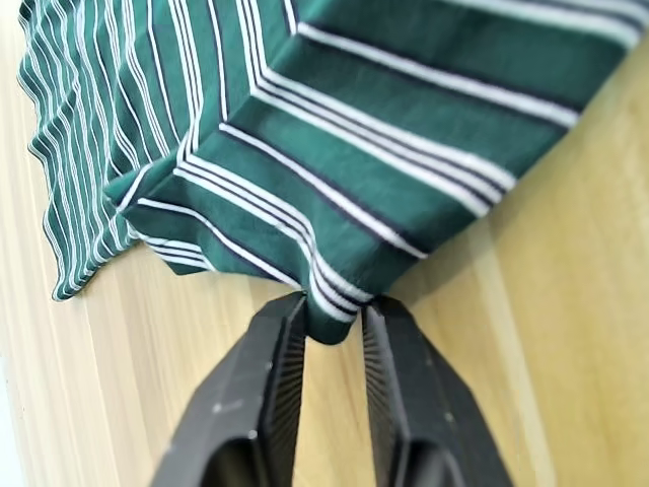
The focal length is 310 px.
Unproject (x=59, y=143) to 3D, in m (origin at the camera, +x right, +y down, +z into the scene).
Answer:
(-0.225, -0.100, 0.254)

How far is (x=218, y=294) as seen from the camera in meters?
0.151

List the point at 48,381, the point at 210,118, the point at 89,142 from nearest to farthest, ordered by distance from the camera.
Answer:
the point at 210,118 < the point at 89,142 < the point at 48,381

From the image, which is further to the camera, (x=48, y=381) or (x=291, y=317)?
(x=48, y=381)

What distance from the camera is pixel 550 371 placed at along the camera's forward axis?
8.5 cm

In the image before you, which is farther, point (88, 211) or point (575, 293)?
point (88, 211)

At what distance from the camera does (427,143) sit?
84mm

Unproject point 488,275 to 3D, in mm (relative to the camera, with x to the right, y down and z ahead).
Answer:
(47, 3, 92)

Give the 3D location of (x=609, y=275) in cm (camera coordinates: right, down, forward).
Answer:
(7.1, 0.3, 7.7)

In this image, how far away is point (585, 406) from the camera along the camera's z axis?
3.18 inches

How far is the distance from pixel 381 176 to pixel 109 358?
275 millimetres

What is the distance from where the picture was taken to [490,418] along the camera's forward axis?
0.095 m

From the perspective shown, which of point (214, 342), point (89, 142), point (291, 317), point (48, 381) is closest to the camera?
point (291, 317)

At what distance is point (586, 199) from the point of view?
0.080 m

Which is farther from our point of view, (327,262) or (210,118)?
(210,118)

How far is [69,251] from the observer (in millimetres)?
250

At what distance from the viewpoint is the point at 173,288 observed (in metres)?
0.185

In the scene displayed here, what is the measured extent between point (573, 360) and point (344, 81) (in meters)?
0.099

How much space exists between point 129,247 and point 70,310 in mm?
149

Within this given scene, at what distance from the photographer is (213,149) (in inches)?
4.54

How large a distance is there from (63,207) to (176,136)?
185 millimetres

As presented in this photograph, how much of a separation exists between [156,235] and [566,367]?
163 millimetres

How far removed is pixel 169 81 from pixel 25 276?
404 millimetres
